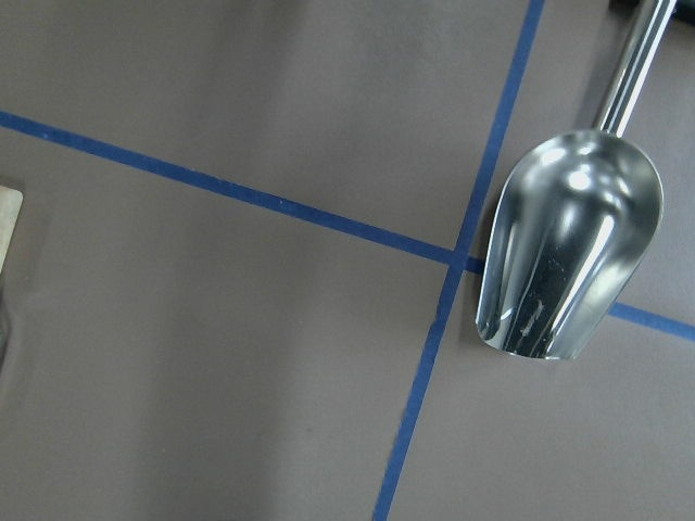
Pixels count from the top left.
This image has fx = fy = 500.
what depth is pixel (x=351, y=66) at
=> 33.9 centimeters from the camera.
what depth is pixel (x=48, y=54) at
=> 33.4 centimeters from the camera.
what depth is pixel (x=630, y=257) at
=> 31.1 centimeters from the camera.
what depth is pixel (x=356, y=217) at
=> 34.0 centimeters from the camera.
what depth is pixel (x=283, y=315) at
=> 33.9 centimeters from the camera.
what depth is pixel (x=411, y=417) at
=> 34.1 centimeters from the camera.
